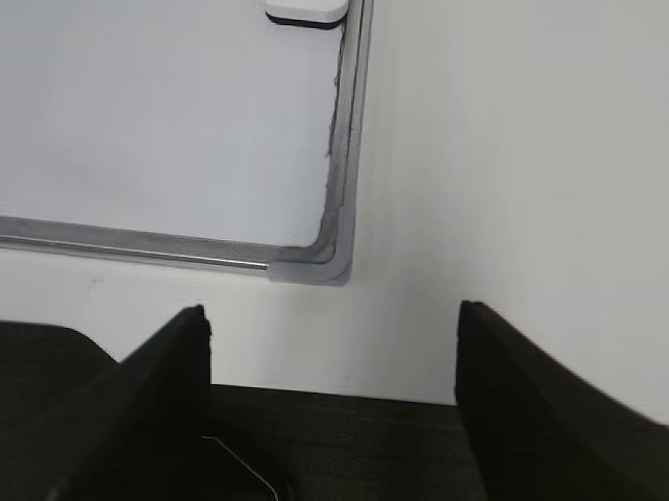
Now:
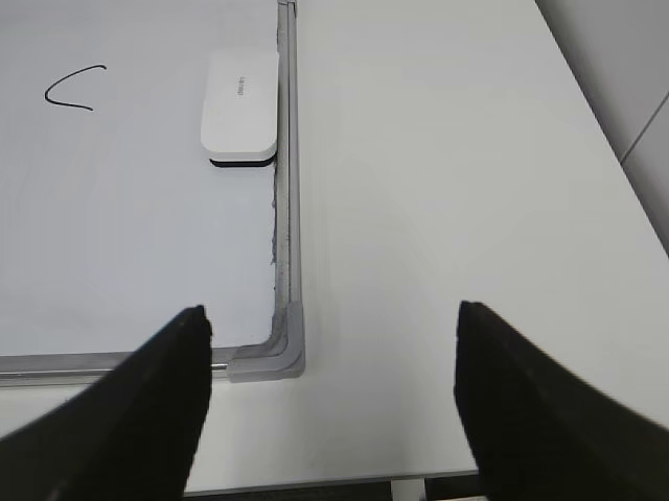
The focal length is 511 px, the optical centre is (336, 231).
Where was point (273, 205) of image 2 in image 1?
[335, 82]
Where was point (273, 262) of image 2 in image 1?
[328, 154]
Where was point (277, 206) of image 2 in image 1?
[340, 84]
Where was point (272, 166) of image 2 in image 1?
[339, 30]
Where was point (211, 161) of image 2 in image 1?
[268, 15]
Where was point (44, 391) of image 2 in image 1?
[82, 262]
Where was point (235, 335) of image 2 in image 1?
[278, 232]
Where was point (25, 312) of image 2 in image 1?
[60, 174]
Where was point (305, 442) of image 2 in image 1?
[342, 354]
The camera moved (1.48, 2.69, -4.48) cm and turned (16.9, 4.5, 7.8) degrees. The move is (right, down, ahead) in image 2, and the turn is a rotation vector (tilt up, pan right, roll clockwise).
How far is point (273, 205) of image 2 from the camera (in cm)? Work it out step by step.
Match in image 1: (335, 82)
Lens distortion: small
With the camera's turn undone = (335, 82) rotated by (-16.9, -4.5, -7.8) degrees = (286, 240)
Disparity in y = 240 - 205 = 35 px
Pixels from centre = 240 - 231 = 9 px
Depth = (focal length * move down - pixels from centre * move ahead) / disparity = (511 * 2.69 - 9 * (-4.48)) / 35 = (1374.59 - (-40.32)) / 35 = 1414.91 / 35 = 40.4 cm
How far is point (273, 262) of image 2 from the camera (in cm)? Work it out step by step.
Match in image 1: (328, 154)
Lens distortion: small
With the camera's turn undone = (328, 154) rotated by (-16.9, -4.5, -7.8) degrees = (287, 310)
Disparity in y = 310 - 262 = 48 px
Pixels from centre = 310 - 231 = 79 px
Depth = (focal length * move down - pixels from centre * move ahead) / disparity = (511 * 2.69 - 79 * (-4.48)) / 48 = (1374.59 - (-353.92)) / 48 = 1728.51 / 48 = 36.0 cm
